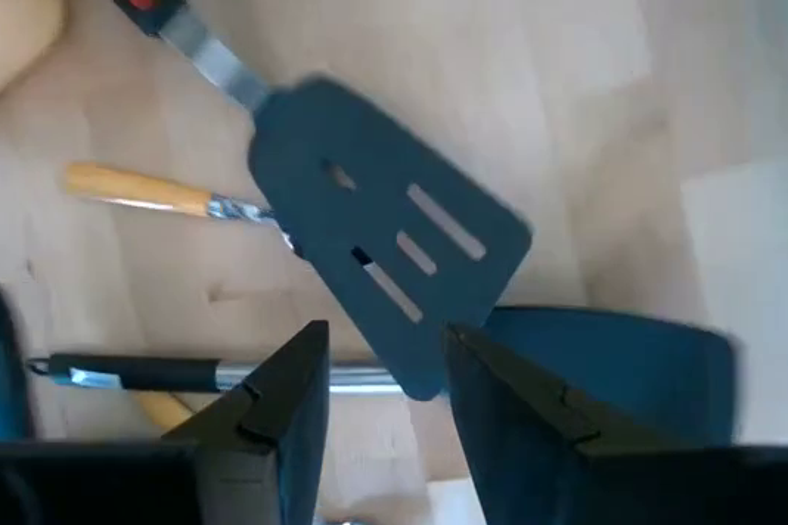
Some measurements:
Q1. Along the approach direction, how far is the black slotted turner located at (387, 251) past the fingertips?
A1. 10.1 centimeters

